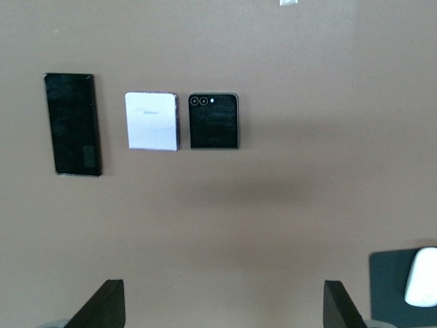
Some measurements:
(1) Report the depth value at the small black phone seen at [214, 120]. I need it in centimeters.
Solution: Relative to the camera, the small black phone seen at [214, 120] sits at a depth of 50.7 centimeters.
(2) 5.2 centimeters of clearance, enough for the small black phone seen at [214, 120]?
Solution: No.
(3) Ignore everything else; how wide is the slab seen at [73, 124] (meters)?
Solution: Edge to edge, the slab seen at [73, 124] spans 0.077 meters.
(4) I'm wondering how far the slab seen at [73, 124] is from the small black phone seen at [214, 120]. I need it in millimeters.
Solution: A straight line from the small black phone seen at [214, 120] to the slab seen at [73, 124] would be 216 millimeters long.
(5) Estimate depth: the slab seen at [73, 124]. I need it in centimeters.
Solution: The camera is separated from the slab seen at [73, 124] by 51.2 centimeters.
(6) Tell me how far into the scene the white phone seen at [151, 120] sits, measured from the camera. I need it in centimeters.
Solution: The white phone seen at [151, 120] has a depth from the camera of 49.9 centimeters.
